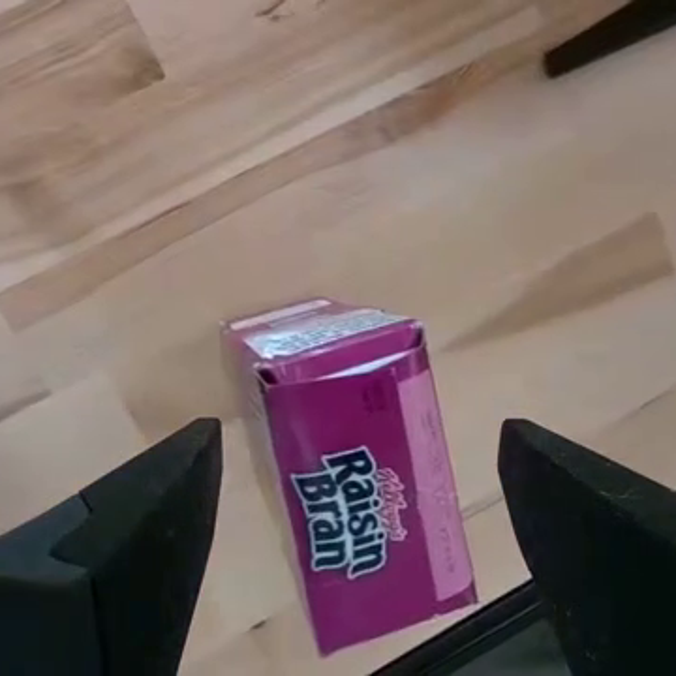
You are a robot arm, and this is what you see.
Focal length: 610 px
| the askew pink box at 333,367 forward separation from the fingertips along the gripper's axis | 35 millimeters |
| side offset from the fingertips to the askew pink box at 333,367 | Left: 6 millimeters |
